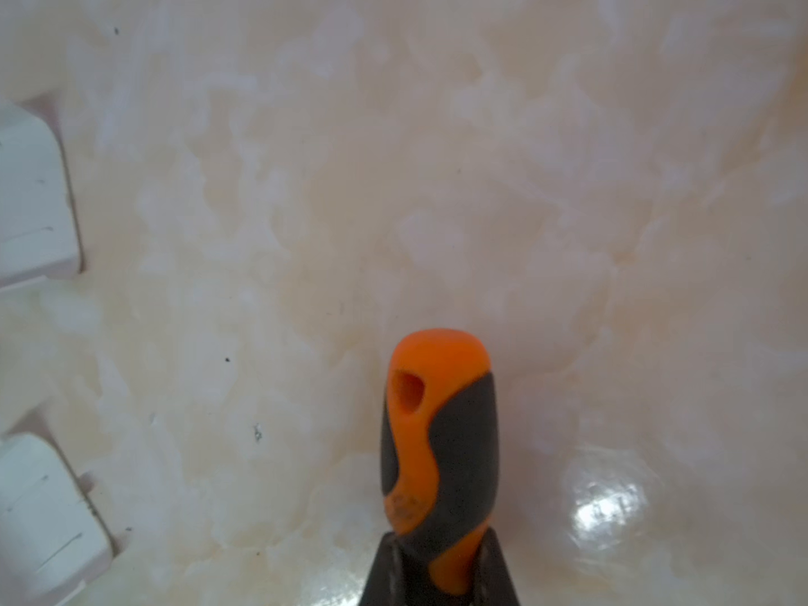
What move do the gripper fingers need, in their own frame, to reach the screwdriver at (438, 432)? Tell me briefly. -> Estimate: 0.2 centimeters right, 4.1 centimeters up and 0.6 centimeters back.
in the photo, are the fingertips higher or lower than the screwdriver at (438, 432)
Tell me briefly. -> The fingertips are lower in the photo.
